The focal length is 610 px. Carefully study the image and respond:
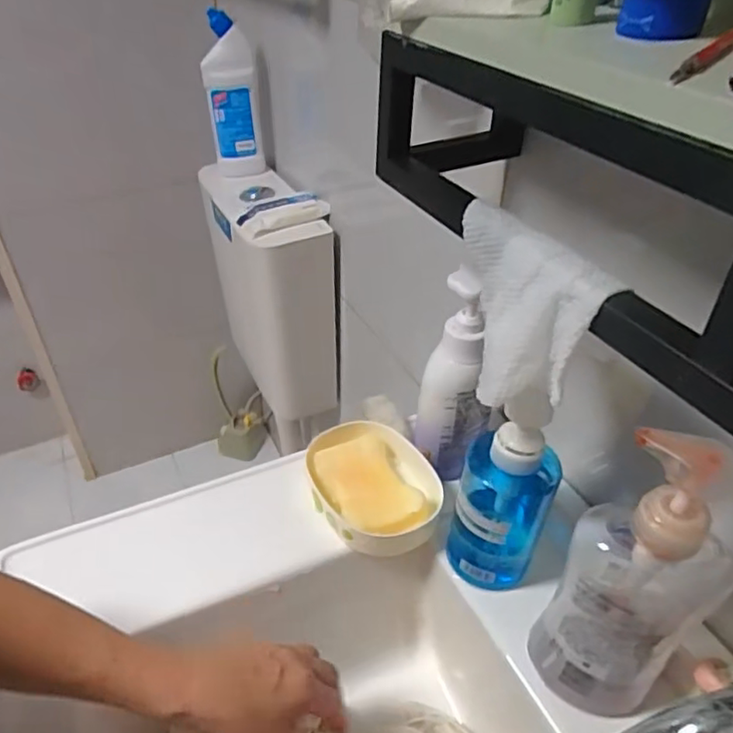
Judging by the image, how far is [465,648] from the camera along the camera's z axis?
1.893 feet

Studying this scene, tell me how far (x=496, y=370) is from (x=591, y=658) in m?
0.21

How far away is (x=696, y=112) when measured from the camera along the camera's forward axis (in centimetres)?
24.3

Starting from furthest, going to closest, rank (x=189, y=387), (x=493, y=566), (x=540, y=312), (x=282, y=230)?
(x=189, y=387) → (x=282, y=230) → (x=493, y=566) → (x=540, y=312)

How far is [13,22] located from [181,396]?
981mm

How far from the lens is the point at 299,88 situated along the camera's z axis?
991mm

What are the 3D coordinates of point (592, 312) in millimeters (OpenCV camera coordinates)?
(108, -26, 310)

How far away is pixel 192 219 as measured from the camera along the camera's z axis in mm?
1427

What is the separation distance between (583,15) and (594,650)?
37.9cm

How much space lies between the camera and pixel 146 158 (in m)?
1.36

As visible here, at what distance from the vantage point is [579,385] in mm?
595

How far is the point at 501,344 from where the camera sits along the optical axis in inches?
14.13

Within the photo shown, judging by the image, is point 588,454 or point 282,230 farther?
point 282,230

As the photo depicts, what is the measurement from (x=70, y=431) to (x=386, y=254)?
1283 mm

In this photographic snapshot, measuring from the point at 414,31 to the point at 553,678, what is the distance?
0.45 metres

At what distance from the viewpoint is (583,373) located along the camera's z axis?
58.3 centimetres

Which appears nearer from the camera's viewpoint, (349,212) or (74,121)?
(349,212)

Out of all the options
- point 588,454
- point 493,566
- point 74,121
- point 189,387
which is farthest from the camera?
point 189,387

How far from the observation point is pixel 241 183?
42.81 inches

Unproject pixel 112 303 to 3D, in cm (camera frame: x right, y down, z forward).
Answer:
(-70.6, -17.5, 162.3)

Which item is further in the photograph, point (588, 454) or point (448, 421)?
point (588, 454)

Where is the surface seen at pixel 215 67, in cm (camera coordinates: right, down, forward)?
(-24.0, -47.1, 94.8)

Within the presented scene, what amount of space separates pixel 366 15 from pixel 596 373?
0.37 metres
